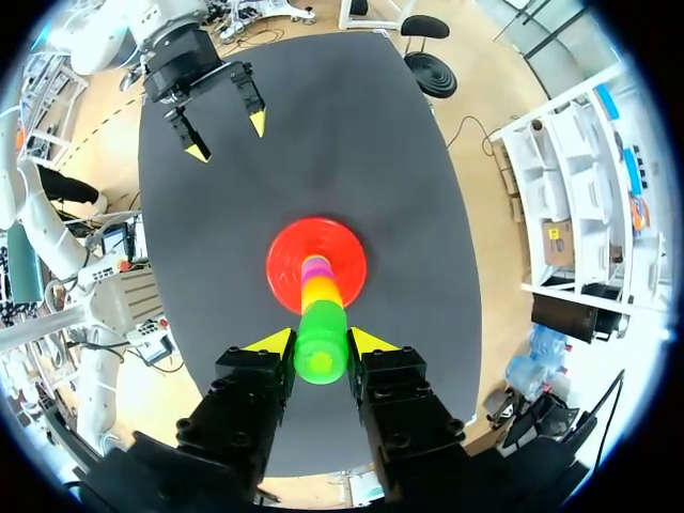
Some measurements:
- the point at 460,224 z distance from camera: 0.400 m.
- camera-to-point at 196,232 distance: 0.381 m.
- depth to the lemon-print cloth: No lemon-print cloth visible.
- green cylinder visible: True.
